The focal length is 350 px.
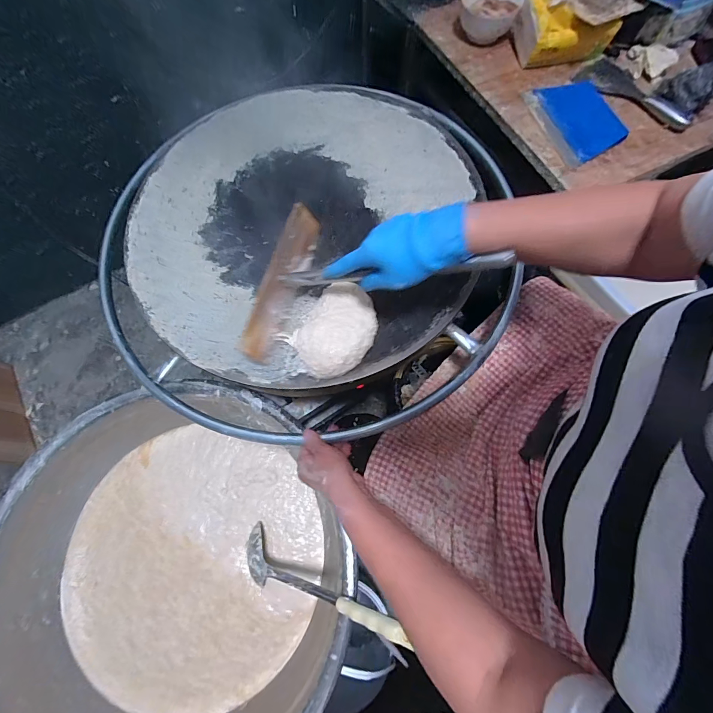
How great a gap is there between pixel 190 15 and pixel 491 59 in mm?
711

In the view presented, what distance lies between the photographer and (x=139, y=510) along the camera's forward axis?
68.4cm

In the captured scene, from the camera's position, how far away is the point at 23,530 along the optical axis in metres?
0.597

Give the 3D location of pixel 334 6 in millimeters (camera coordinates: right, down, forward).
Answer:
(-61, -935, 921)

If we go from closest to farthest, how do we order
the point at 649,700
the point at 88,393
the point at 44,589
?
the point at 649,700
the point at 44,589
the point at 88,393

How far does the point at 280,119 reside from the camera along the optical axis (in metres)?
0.629

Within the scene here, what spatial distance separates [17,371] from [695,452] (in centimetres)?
151.3

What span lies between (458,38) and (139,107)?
2.536 feet

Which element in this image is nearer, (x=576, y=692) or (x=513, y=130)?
(x=576, y=692)

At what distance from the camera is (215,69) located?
934mm

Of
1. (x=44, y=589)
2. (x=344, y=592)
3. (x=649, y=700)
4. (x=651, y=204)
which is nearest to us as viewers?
(x=649, y=700)

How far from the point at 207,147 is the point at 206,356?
40.1cm

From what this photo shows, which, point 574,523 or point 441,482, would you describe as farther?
point 441,482

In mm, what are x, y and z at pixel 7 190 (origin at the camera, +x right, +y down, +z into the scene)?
(-886, -421, 865)

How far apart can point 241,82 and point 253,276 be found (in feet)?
2.686

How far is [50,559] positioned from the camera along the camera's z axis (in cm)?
63.2

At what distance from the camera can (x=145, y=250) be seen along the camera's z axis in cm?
55.0

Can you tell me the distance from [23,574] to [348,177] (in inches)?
34.46

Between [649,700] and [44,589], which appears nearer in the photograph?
[649,700]

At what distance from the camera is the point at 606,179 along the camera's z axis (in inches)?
23.59

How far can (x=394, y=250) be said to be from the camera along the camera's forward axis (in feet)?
1.199

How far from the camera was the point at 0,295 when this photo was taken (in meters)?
1.102

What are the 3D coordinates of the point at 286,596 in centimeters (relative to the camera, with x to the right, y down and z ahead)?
(-12.8, 43.2, 63.5)
